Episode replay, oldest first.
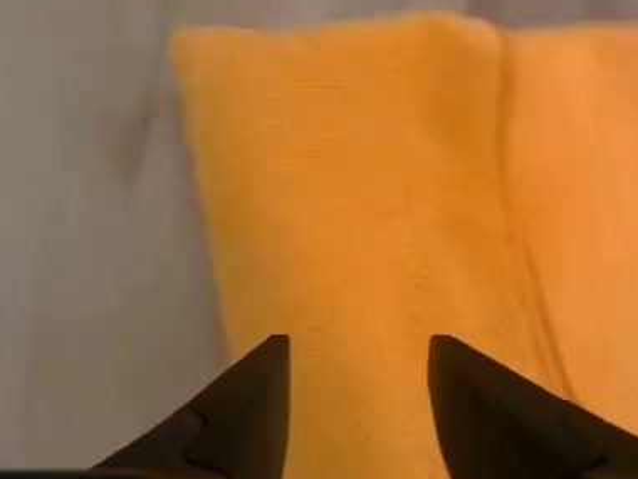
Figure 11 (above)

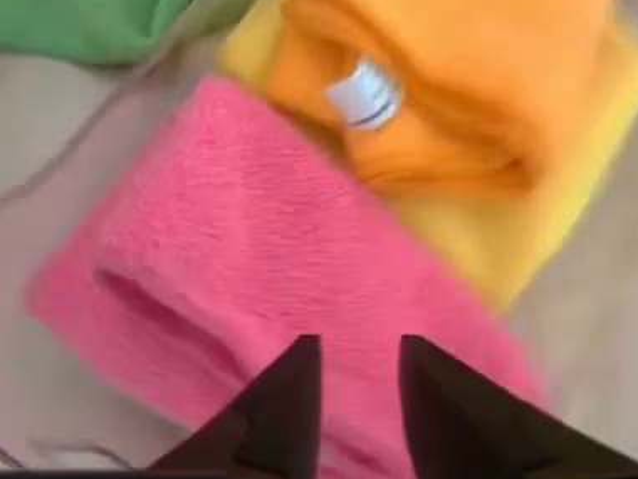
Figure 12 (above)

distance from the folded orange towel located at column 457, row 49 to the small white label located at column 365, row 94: 0.036 meters.
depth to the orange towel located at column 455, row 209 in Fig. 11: 0.171 meters.
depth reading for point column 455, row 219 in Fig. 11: 0.171 meters.
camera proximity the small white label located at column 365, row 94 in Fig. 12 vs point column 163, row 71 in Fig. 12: The small white label located at column 365, row 94 in Fig. 12.
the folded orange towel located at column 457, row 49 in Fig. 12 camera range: 0.179 meters.
